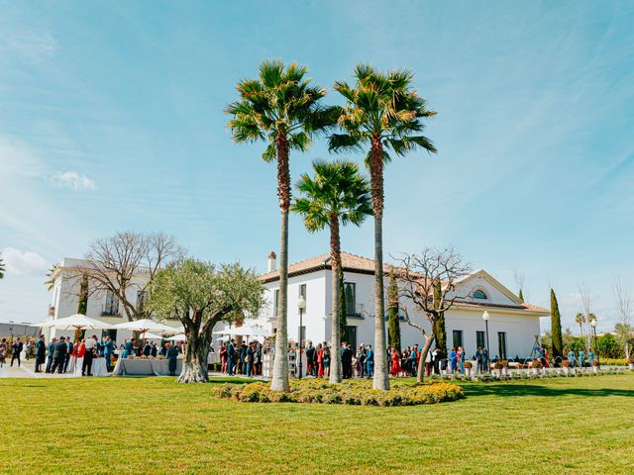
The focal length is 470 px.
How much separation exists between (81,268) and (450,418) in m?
37.3

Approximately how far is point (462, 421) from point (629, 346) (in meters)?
50.0

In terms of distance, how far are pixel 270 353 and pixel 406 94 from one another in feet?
46.3

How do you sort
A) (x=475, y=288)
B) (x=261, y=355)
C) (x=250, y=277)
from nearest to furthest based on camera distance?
(x=250, y=277) < (x=261, y=355) < (x=475, y=288)

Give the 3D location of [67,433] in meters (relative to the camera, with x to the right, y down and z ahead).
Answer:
(-4.15, 3.27, 7.86)

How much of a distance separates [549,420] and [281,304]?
25.1ft

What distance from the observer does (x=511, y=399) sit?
13.8 metres

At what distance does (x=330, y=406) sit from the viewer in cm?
1222

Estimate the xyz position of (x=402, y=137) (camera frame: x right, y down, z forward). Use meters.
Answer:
(3.06, -3.59, 16.83)

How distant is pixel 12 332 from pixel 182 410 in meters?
73.8

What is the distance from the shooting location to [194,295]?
18922 mm

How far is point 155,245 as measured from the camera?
1556 inches

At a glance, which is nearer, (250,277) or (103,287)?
(250,277)

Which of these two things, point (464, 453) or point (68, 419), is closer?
point (464, 453)

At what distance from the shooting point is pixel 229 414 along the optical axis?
410 inches

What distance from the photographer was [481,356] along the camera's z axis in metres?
27.3

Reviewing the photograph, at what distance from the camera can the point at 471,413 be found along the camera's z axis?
429 inches

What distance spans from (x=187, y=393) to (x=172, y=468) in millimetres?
9317

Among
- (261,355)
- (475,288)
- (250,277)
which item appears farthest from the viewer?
(475,288)

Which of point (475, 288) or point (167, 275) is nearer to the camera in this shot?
point (167, 275)

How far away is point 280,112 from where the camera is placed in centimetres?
1547

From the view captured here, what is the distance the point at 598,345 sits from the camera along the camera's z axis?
164 ft

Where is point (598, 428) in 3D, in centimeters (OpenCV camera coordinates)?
(535, 364, 895)
